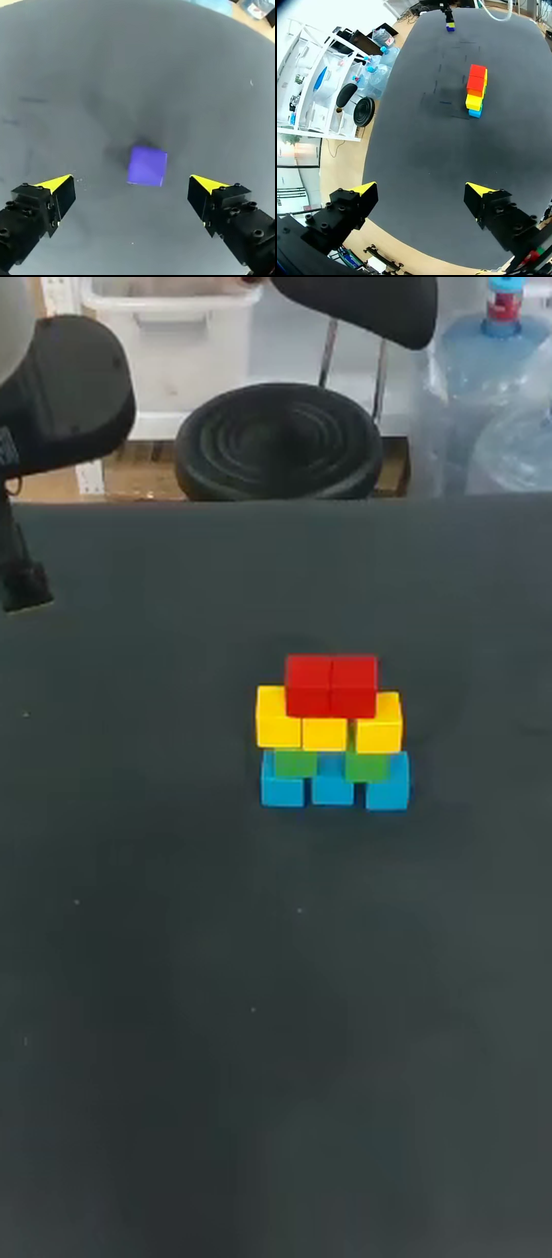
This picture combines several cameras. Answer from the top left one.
The purple cube at pixel column 148, row 166 is approximately 3 cm in width.
From where the picture was taken, the purple cube at pixel column 148, row 166 is about 13 cm away.
